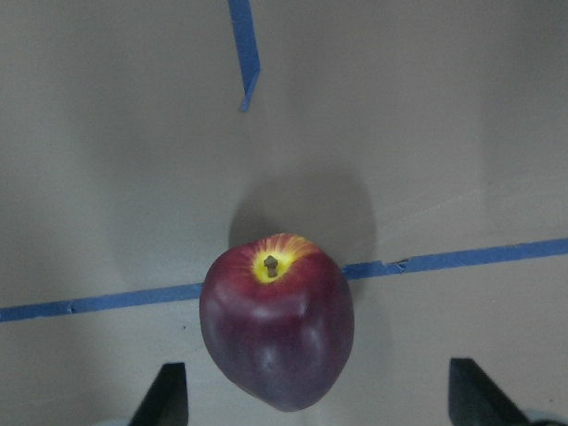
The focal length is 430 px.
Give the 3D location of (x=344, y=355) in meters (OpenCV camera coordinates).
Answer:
(0.029, 0.068, 0.206)

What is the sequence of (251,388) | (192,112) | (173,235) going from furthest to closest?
(173,235) > (192,112) > (251,388)

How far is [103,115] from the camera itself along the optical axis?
0.732 ft

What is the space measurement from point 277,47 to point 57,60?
0.111 m

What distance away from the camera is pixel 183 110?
0.720 ft

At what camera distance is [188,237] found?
0.800ft

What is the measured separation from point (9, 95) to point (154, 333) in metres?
0.157

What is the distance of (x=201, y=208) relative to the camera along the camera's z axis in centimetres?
23.7

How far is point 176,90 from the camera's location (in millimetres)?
216

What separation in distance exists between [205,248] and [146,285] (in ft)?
0.150

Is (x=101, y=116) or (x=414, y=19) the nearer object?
(x=414, y=19)

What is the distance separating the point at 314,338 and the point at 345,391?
108 millimetres

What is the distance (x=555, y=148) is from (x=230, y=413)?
9.81 inches

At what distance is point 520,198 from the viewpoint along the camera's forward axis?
0.738ft

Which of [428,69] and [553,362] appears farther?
[553,362]

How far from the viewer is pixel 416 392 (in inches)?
10.73

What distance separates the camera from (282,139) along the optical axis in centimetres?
22.1

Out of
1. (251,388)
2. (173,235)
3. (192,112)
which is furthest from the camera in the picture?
(173,235)

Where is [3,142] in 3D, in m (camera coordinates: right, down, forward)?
(-0.152, -0.038, 0.232)

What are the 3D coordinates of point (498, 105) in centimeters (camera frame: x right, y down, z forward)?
(10.4, -5.2, 20.9)

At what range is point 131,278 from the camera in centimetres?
25.6

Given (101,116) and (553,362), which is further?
(553,362)

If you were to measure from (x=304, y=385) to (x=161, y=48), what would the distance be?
0.568 feet
